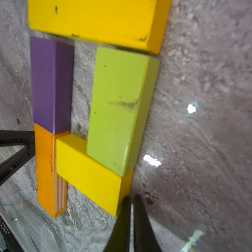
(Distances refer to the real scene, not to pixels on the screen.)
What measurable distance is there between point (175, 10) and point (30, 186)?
23.4cm

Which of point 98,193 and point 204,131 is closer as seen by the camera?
point 204,131

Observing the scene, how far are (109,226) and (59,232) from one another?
0.316 feet

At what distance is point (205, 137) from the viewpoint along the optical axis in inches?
2.62

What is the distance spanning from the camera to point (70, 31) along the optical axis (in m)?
0.078

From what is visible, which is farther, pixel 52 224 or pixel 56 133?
pixel 52 224

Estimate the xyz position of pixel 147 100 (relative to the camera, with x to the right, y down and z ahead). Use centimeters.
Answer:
(1.1, -1.2, 7.1)

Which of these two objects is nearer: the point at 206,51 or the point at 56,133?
the point at 206,51

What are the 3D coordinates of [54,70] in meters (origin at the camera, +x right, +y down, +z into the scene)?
(-0.047, -0.034, 0.094)

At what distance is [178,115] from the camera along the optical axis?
0.071m

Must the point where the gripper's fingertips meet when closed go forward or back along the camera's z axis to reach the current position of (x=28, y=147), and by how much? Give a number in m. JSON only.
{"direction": "forward", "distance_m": 0.039}

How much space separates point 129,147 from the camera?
0.243 ft

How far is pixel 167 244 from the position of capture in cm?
9.2

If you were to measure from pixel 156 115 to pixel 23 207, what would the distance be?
25.7 cm

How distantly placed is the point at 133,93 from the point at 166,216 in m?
0.074

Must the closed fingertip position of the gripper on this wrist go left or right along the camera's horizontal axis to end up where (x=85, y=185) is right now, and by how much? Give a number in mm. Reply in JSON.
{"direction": "left", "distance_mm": 32}

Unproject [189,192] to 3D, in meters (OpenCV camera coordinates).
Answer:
(0.035, 0.034, 0.077)

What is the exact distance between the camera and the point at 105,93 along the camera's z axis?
0.074 meters

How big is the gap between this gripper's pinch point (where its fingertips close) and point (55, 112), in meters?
0.080

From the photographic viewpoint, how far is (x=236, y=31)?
5.3 cm

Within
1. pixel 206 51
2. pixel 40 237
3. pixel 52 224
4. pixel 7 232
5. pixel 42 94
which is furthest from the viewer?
pixel 7 232

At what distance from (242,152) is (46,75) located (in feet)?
0.392

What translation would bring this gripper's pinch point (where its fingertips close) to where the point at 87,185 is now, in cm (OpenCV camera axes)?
(-3.0, -1.1, 0.4)

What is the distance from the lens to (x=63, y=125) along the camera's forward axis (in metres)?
0.113

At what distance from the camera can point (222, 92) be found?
59 mm

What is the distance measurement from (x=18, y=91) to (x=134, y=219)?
165mm

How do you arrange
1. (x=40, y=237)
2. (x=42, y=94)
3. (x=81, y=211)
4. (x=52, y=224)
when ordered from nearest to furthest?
(x=42, y=94) < (x=81, y=211) < (x=52, y=224) < (x=40, y=237)
